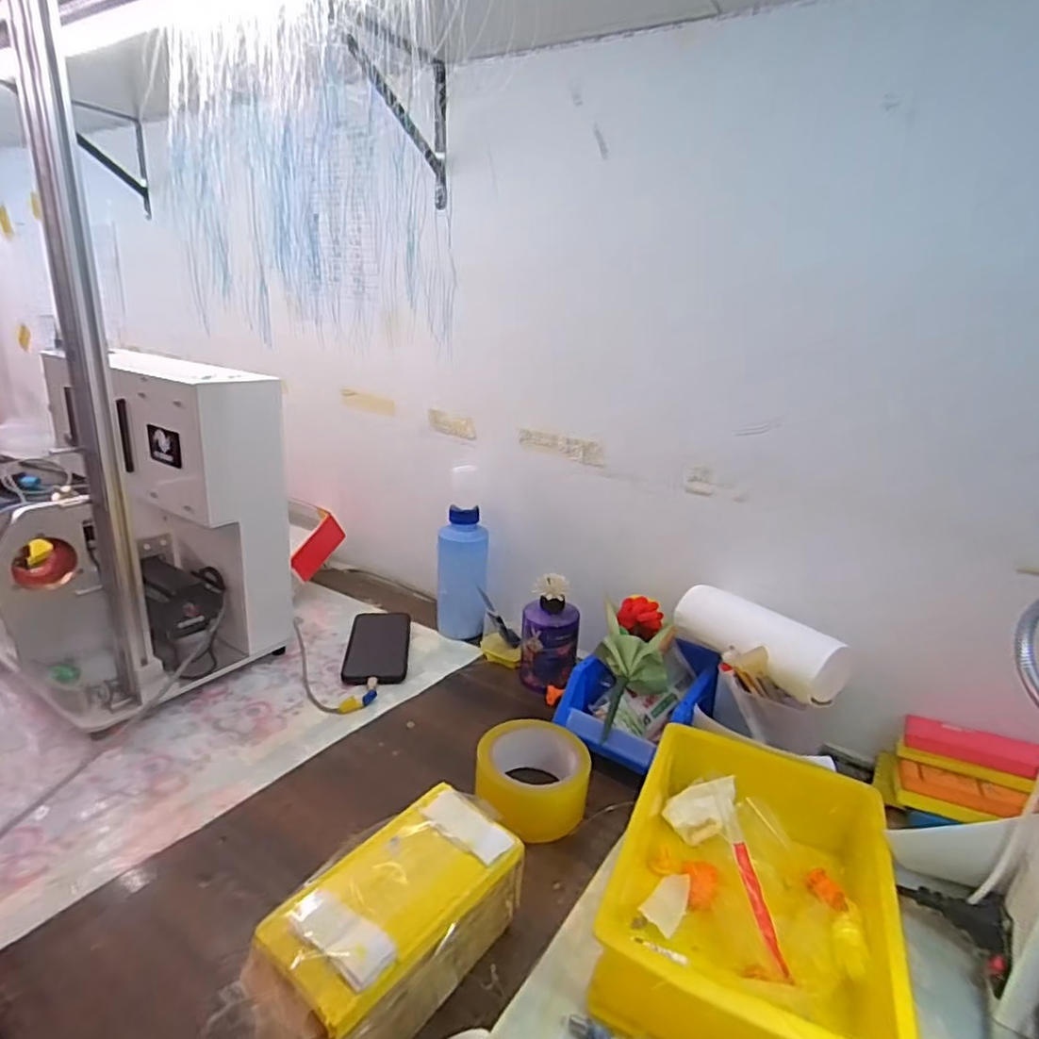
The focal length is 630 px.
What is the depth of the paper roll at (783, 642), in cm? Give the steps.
Edges: (678, 601), (845, 684)
Real size across the line of sight: about 18.0 cm
Size in pixels = sqrt((845 - 678)^2 + (684 - 601)^2) = 186 px
Distance from the camera = focal length * real size / size in pixels = 630 * 18.0 / 186 = 61.0 cm
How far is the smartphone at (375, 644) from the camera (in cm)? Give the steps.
Edges: (378, 612), (378, 684)
Real size across the line of sight: about 9.2 cm
Size in pixels = 684 - 612 = 72 px
Distance from the camera = focal length * real size / size in pixels = 630 * 9.2 / 72 = 80.5 cm
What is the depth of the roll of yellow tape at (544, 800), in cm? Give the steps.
Edges: (532, 719), (532, 844)
Real size across the line of sight: about 11.2 cm
Size in pixels = 844 - 719 = 125 px
Distance from the camera = focal length * real size / size in pixels = 630 * 11.2 / 125 = 56.4 cm
